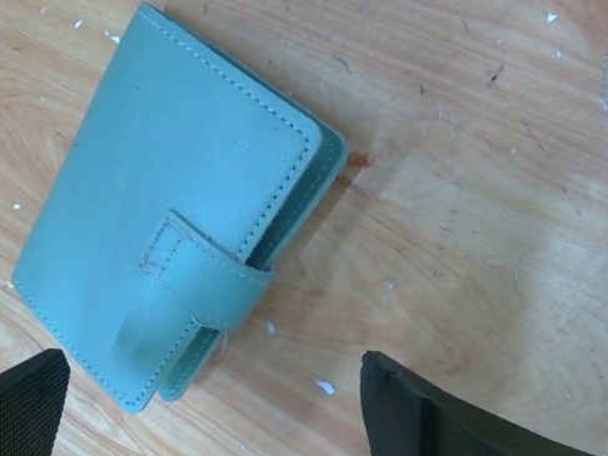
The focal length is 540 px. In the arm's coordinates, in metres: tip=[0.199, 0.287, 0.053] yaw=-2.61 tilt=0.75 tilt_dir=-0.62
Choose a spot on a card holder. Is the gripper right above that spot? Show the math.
Card holder: pixel (204, 165)
Where the gripper would land: (254, 335)
Gap right in the image ≈ -0.004 m
Gap up in the image ≈ 0.055 m
Image right, in the arm's axes = (cos(yaw), sin(yaw)) = (cos(-2.61), sin(-2.61)) = (-0.862, -0.507)
Image up, in the arm's axes = (-sin(yaw), cos(yaw)) = (0.507, -0.862)
Move = gap right * image right + gap up * image up = -0.004 * (-0.862, -0.507) + 0.055 * (0.507, -0.862) = (0.031, -0.045) m
Target = tip + move = (0.199, 0.287) + (0.031, -0.045) = (0.230, 0.242) m
Distance to move = sqrt(0.031^2 + (-0.045)^2) = 0.055 m
Lined up (within 0.02 m)? 0.055 >= 0.02, so no
